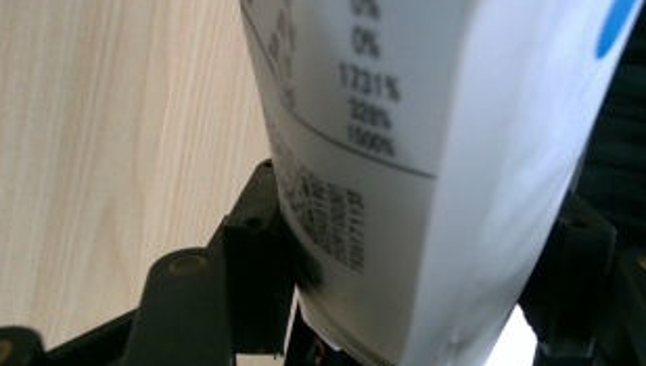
**Question:** Tell me which of the surface at (339, 323) and the light wooden desk seen at (70, 97) sits nearer to the lens. Reply in plain English.
**Answer:** The surface at (339, 323).

**Question:** Is the surface at (331, 306) nearer to the camera than the surface at (40, 78), or the other way round? Reply in plain English.
**Answer:** The surface at (331, 306) is closer.

**Question:** Which lies at the greater depth: the surface at (59, 126) or the surface at (632, 314)? Reply in plain English.
**Answer:** It would be the surface at (59, 126).

**Question:** Compute the norm of the vector from the white carton seen at (456, 118) to the light wooden desk seen at (70, 97). Reply in plain English.
**Answer:** I get 170 mm.

**Question:** How far off is the white carton seen at (456, 118) from whoever took this picture? Reply in plain English.
**Answer:** The white carton seen at (456, 118) sits about 47 mm away.

**Question:** Depth estimate for the surface at (494, 291), please. Reply in plain English.
**Answer:** Looks like 70 mm.

**Question:** Distance between the surface at (40, 78) and the surface at (57, 120) please
Reply in plain English.
**Answer:** It comes to 17 mm.

**Question:** Tell me the distance between the camera and the surface at (57, 120). Reply in plain English.
**Answer:** Depth: 173 mm.

